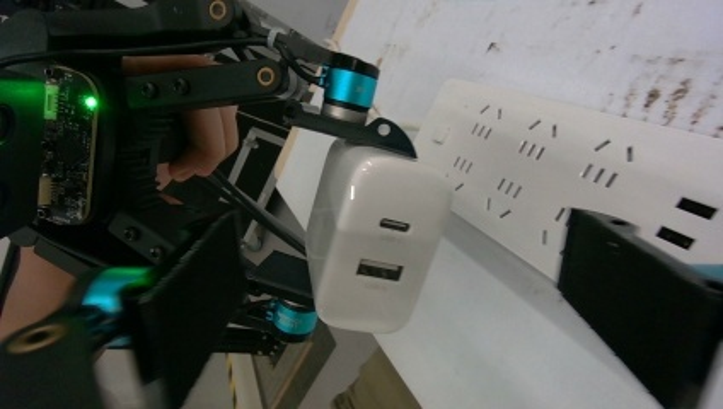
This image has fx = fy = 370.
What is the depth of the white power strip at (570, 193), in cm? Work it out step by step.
Physical size ~ 8.9 cm
Edges: (551, 276), (589, 112)
Size in pixels = sqrt((589 - 551)**2 + (276 - 112)**2) = 168 px
Distance = focal length * physical size / size in pixels = 370 * 8.9 / 168 = 19.6 cm
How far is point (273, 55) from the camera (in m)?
0.101
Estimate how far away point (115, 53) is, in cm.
10.0
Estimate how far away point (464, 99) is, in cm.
26.7
